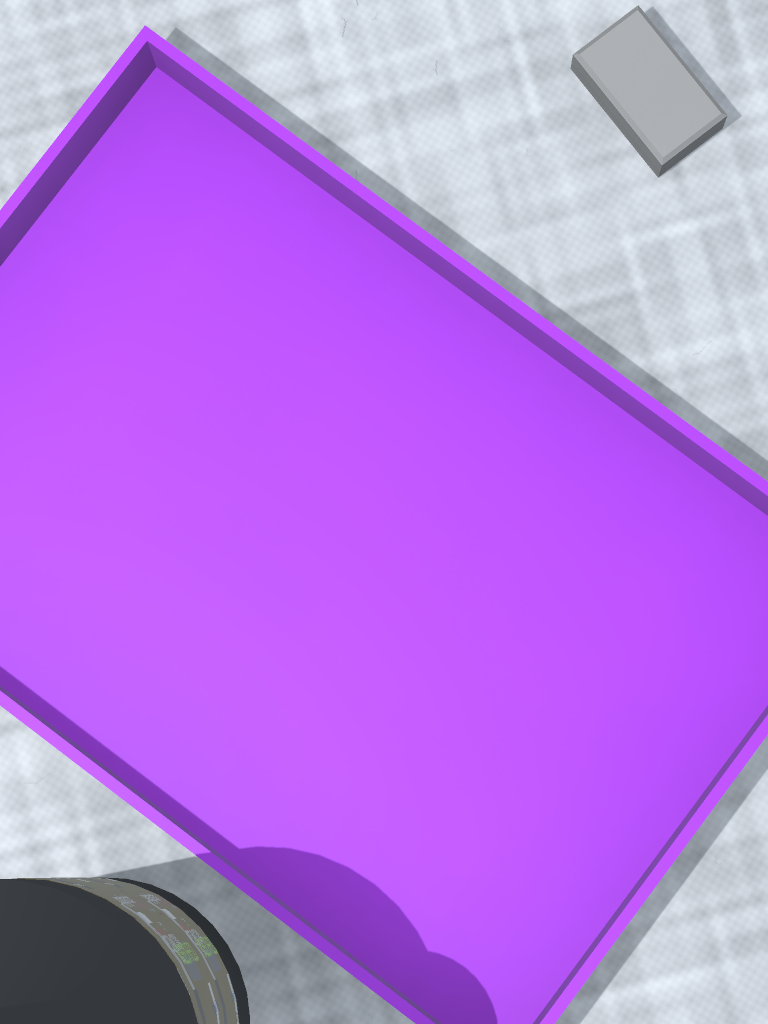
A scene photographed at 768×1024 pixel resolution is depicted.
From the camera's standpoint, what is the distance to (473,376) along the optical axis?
751 millimetres

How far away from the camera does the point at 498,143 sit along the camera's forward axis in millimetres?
762

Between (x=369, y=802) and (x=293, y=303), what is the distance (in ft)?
0.442

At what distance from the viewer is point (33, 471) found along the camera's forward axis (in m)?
0.751

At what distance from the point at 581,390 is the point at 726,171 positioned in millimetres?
72

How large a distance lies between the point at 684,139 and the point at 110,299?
15.9 cm

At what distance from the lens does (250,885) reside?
71.1 centimetres

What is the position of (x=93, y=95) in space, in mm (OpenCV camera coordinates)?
(-76, -109, 738)

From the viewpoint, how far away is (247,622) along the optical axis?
74.4 centimetres

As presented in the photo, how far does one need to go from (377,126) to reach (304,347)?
6.5 centimetres

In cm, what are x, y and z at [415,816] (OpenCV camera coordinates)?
(0.8, 8.0, 73.7)

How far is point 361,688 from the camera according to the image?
74.1cm

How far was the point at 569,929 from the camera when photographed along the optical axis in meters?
0.732

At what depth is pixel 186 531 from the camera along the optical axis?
748 mm
